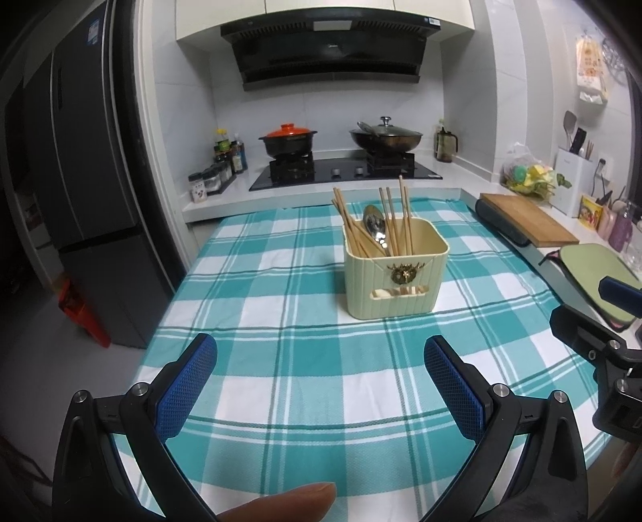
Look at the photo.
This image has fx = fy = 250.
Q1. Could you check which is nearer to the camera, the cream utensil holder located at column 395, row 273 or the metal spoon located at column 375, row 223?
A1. the cream utensil holder

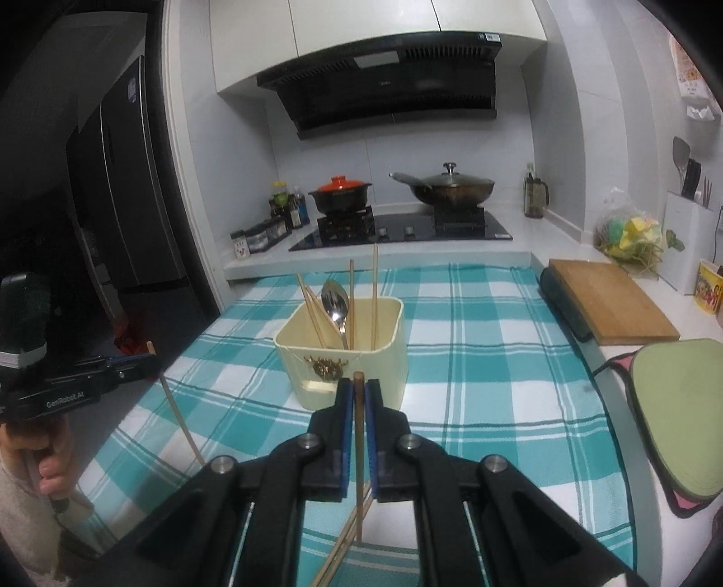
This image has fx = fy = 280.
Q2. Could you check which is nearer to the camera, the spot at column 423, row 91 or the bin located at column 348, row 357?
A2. the bin located at column 348, row 357

